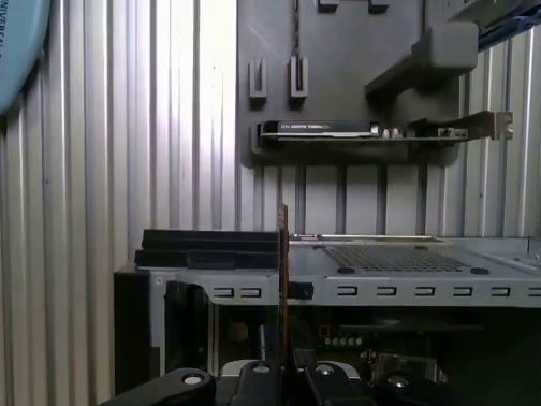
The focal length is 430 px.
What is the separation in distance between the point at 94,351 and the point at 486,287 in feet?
1.122

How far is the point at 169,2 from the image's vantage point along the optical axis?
0.385 metres

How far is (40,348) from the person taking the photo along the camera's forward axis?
39.1cm

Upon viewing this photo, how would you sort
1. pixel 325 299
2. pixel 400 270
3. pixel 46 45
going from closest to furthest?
pixel 325 299 < pixel 400 270 < pixel 46 45

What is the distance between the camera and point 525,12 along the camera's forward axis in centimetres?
27.1

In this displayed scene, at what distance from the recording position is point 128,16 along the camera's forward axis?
1.255 ft

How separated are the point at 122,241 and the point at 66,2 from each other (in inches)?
8.82

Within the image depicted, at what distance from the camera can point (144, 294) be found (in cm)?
22.9

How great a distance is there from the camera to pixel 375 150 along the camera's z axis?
402 millimetres

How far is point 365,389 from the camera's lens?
4.23 inches

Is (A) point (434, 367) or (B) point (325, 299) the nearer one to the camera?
(B) point (325, 299)

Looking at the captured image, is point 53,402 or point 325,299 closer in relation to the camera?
point 325,299

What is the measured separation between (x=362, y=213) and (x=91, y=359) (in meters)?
0.296

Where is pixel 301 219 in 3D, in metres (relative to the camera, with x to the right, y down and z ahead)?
(0.029, 0.016, 0.406)

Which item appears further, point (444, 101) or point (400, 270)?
point (444, 101)

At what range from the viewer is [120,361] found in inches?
9.05

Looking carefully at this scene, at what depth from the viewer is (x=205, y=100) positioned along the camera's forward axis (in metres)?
0.391

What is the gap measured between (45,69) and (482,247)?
0.443m

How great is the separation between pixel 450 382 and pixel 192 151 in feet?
1.020

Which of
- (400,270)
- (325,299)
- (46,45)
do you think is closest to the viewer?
(325,299)

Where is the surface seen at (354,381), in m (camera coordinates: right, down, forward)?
(0.022, 0.047, 0.111)

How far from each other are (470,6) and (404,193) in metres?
0.165

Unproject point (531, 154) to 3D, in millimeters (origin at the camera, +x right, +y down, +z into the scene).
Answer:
(253, -47, 422)
